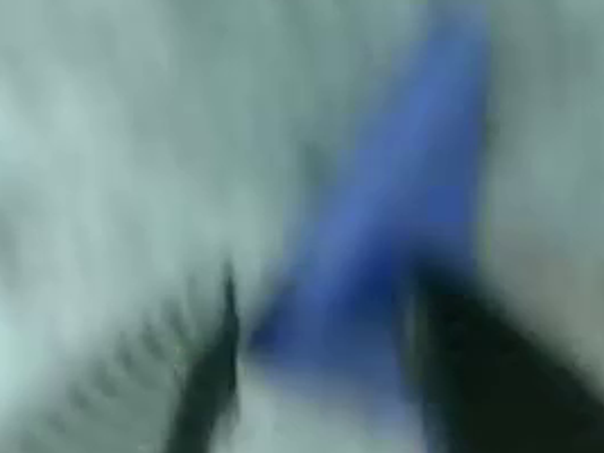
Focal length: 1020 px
Question: Estimate the camera's range to the surface at [492, 57]. (in inches) No need to be exact. Answer in a sentence.
Answer: Along the camera's viewing axis, the surface at [492, 57] is 4 in out.

Question: Estimate the camera's range to the surface at [148, 252]. (in inches) No need to be exact. Answer in a sentence.
Answer: Along the camera's viewing axis, the surface at [148, 252] is 5 in out.

Question: Estimate the camera's range to the surface at [109, 168]. (in inches) No need to be exact. Answer in a sentence.
Answer: Along the camera's viewing axis, the surface at [109, 168] is 4 in out.

